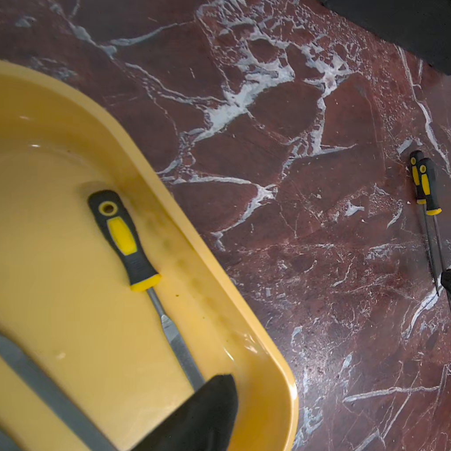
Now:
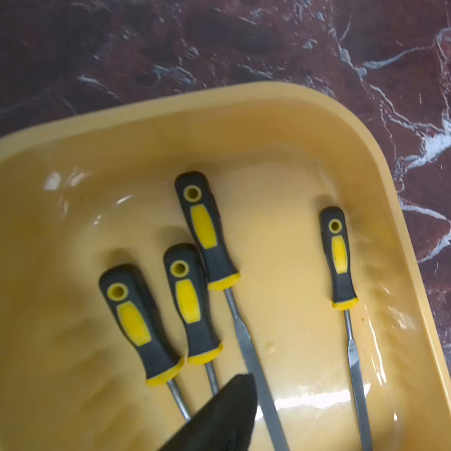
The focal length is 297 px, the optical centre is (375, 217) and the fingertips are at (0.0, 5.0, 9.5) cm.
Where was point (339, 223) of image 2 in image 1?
[113, 205]
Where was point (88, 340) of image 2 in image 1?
out of view
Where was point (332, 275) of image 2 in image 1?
[121, 258]
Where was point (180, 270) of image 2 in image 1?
out of view
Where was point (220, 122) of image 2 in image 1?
out of view
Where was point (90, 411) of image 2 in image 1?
out of view
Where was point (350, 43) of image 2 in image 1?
[85, 20]
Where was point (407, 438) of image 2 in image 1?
[253, 387]
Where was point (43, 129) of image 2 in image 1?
out of view
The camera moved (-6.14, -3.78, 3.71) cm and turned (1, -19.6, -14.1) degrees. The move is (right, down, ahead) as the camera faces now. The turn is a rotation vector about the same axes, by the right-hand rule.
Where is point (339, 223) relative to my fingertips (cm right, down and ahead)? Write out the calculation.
Same point in image 1: (113, 205)
Lens distortion: small
With the camera's turn undone = (113, 205) rotated by (-1, 19.6, 14.1) degrees = (263, 172)
Parallax in x = 263 - 339 = -76 px
Pixels from centre = 263 - 375 = -112 px
Depth = (focal length * move right - pixels from centre * move ahead) / parallax = (297 * (-6.14) - (-112) * 3.71) / (-76) = (-1823.58 - (-415.52)) / (-76) = -1408.06 / (-76) = 18.5 cm
Right of the camera = (x - centre x) * depth / focal length = (339 - 375) * 18.5 / 297 = -2.2 cm
Down from the camera = (y - centre y) * depth / focal length = (223 - 217) * 18.5 / 297 = 0.4 cm
Offset = (right, down, depth) - fingertips = (-2.2, 0.4, 18.5) - (0.0, 5.0, 9.5) = (-2.2, -4.6, 9.0) cm
Between the fingers? no
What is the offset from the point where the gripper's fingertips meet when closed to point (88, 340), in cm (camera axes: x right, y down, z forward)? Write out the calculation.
Same point in image 1: out of view, so can't triangulate
Estimated depth ~ 13.3 cm
Right of the camera ~ -12.9 cm
Down from the camera ~ 5.2 cm
Offset = (right, down, depth) - fingertips = (-12.9, 5.2, 13.3) - (0.0, 5.0, 9.5) = (-12.9, 0.2, 3.8) cm
Between the fingers? no
